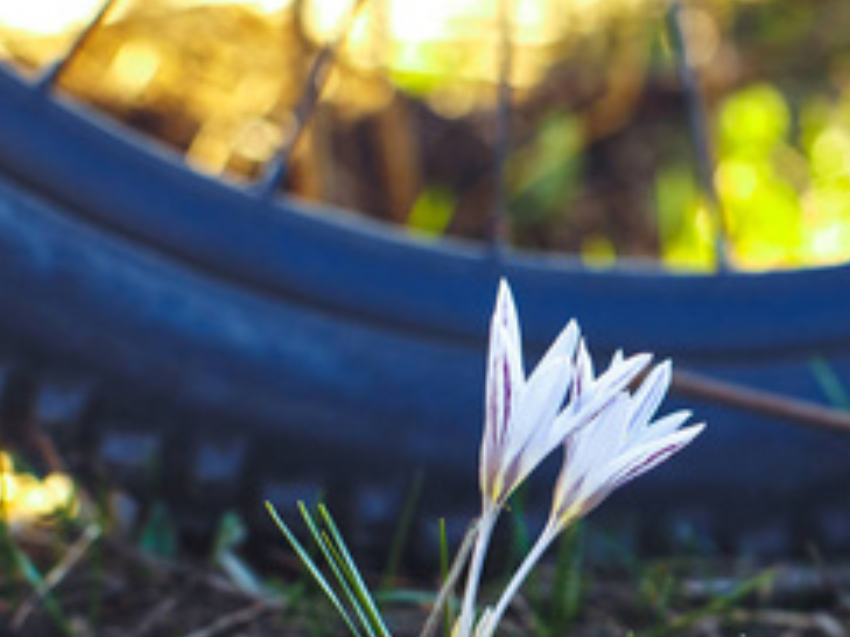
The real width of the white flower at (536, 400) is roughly 2 centimeters.
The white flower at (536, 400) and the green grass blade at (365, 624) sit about 5 centimeters from each other.
